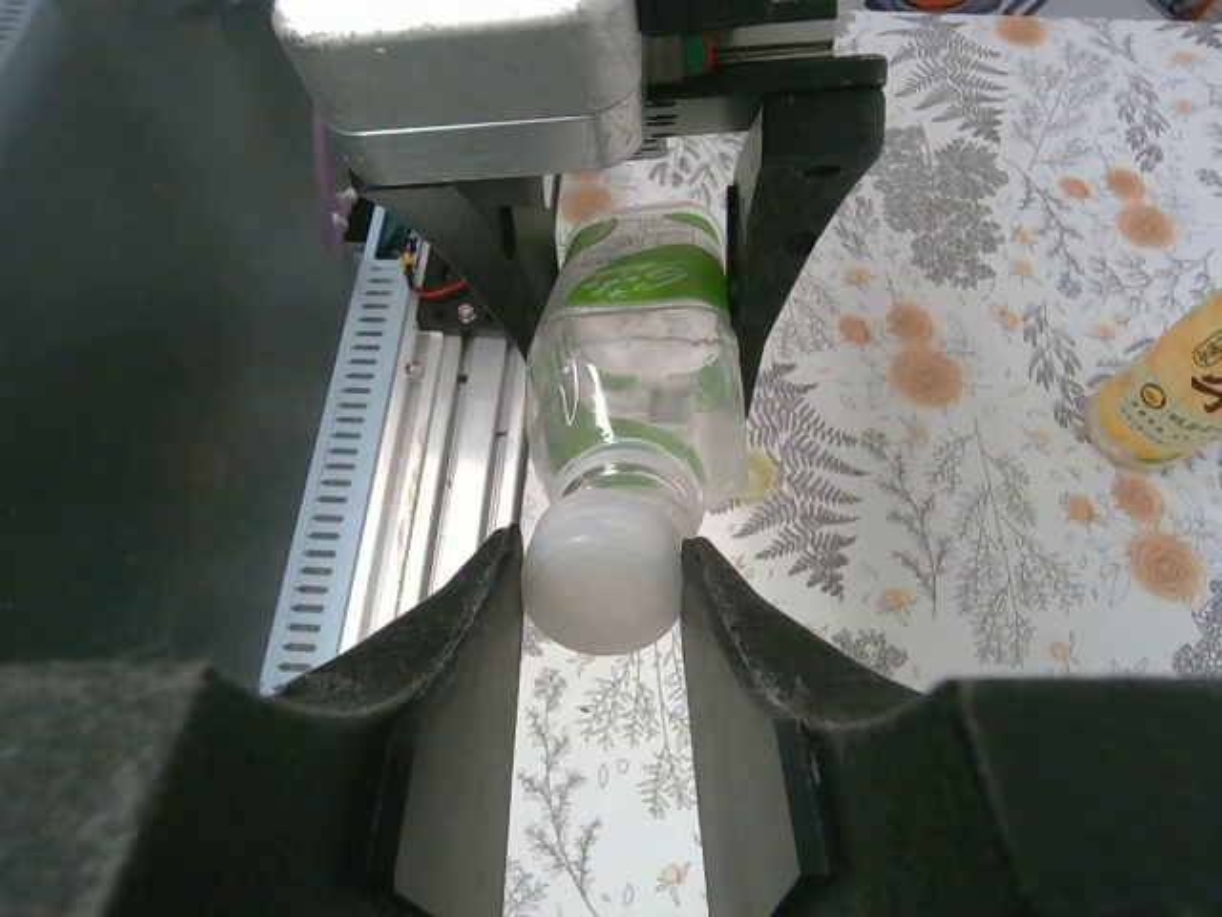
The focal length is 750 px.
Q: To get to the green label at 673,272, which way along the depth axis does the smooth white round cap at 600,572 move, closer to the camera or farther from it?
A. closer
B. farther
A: B.
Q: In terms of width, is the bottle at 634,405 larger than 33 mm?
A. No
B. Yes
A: B.
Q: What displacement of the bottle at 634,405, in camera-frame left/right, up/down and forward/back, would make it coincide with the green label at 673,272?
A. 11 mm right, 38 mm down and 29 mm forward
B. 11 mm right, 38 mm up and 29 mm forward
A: B.
